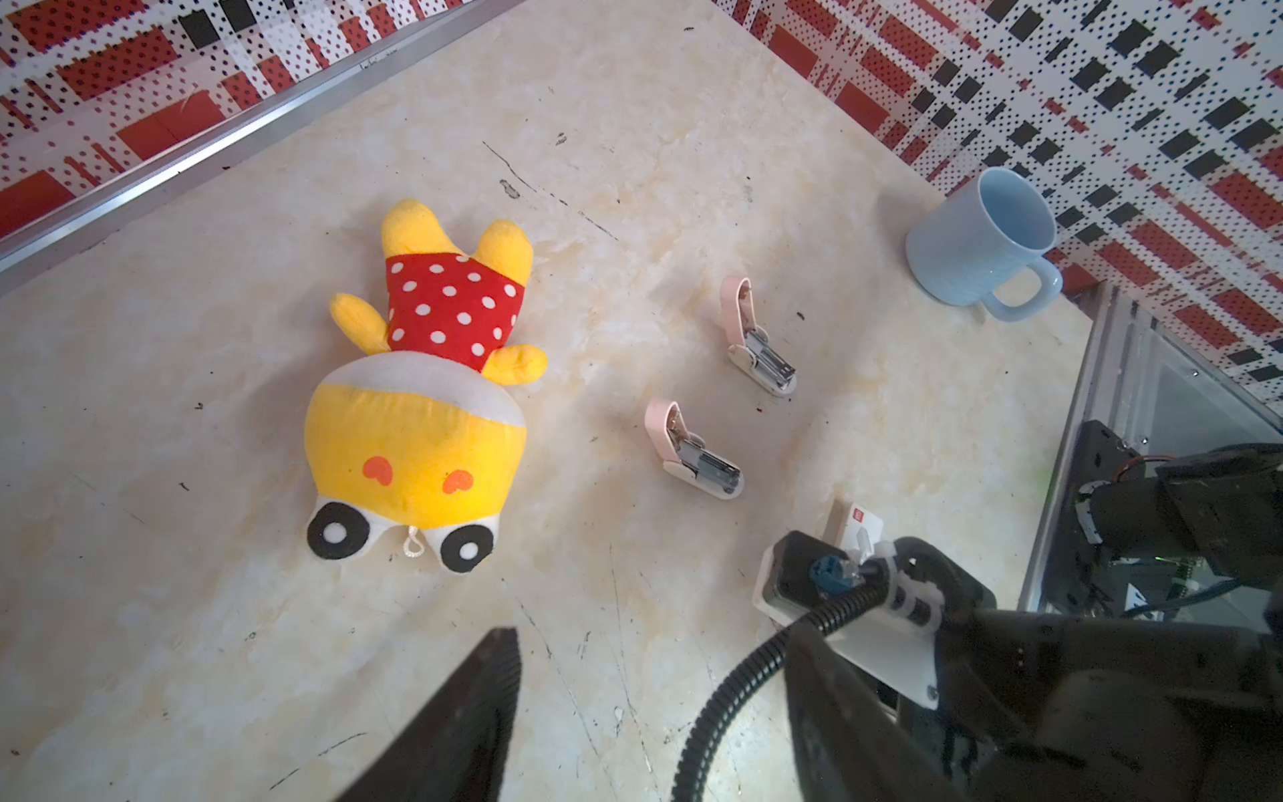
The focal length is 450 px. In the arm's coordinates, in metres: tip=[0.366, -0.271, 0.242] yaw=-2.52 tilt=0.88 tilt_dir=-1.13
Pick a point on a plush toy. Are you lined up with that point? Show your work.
Plush toy: at (416, 424)
Spot straight below the gripper: (574, 619)
Gap right in the picture ≈ -0.094 m
Gap up in the picture ≈ 0.092 m
Picture right, in the arm's axes = (cos(yaw), sin(yaw)) = (cos(-2.52), sin(-2.52)) = (-0.813, -0.582)
Picture up, in the arm's axes = (-sin(yaw), cos(yaw)) = (0.582, -0.813)
Move = gap right × picture right + gap up × picture up = -0.094 × (-0.813, -0.582) + 0.092 × (0.582, -0.813) = (0.130, -0.020) m
Goal = tip + move = (0.366, -0.271) + (0.130, -0.020) = (0.496, -0.291) m
Distance to move = √(0.130² + (-0.020)²) = 0.132 m
Lined up (within 0.02 m)? 0.132 ≥ 0.02, so no
